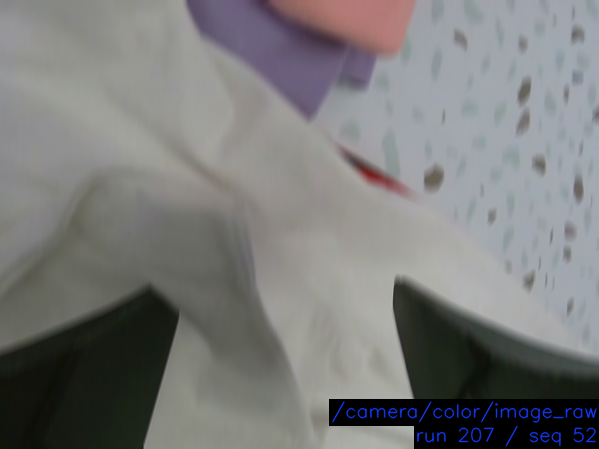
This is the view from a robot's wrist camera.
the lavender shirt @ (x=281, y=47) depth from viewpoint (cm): 16.6
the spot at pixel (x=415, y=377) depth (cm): 12.1
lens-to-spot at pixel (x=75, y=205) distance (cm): 13.6
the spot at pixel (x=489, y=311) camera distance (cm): 28.6
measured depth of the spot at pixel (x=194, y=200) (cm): 14.4
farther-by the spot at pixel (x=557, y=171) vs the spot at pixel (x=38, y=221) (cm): 17.2
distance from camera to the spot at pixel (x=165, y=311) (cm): 13.1
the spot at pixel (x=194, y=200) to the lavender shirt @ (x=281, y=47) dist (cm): 8.2
